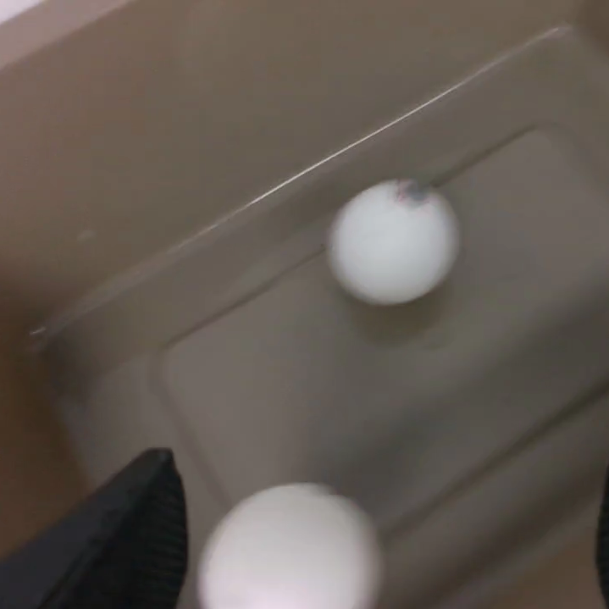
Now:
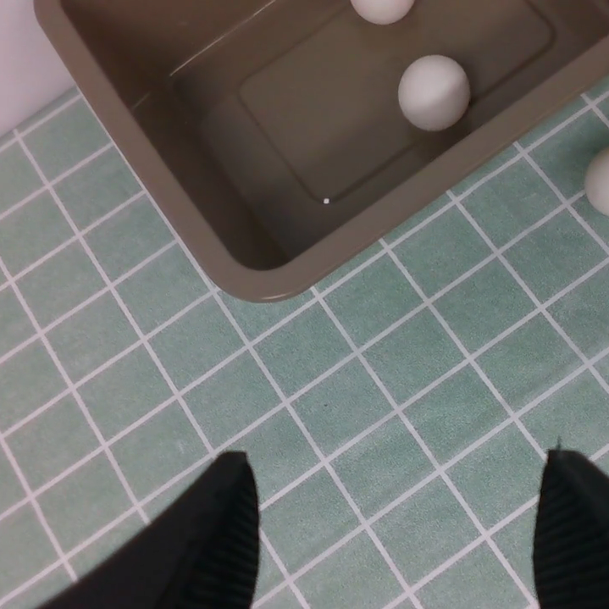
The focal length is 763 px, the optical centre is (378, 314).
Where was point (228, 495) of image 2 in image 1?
on the gripper
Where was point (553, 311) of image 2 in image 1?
out of view
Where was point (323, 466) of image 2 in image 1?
out of view
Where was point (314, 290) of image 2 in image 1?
out of view
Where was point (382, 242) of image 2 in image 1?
out of view
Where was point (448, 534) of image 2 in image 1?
out of view
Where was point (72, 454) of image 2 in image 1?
out of view
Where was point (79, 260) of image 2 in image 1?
out of view
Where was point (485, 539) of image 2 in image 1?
out of view
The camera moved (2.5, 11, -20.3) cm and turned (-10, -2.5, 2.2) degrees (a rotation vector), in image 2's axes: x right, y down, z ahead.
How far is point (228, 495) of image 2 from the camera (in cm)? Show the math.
Match in image 1: it moves with the camera, so can't triangulate
Depth ≈ 9.8 cm
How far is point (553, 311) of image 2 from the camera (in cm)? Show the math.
Match in image 1: out of view, so can't triangulate
Depth ≈ 41.3 cm
